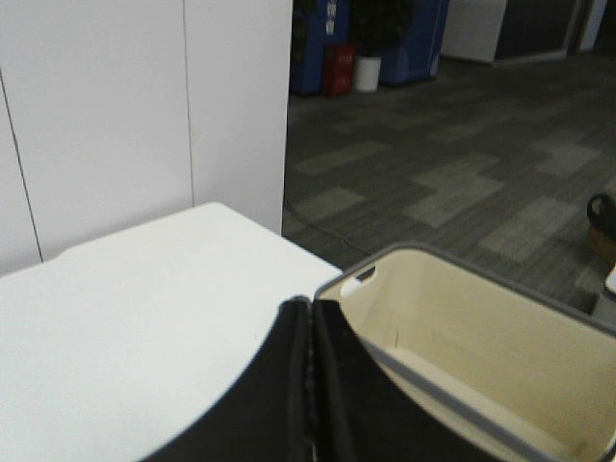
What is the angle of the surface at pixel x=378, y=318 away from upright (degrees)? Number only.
4
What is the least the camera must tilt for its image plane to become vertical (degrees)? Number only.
29
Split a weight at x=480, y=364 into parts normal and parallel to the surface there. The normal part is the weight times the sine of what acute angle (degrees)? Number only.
1
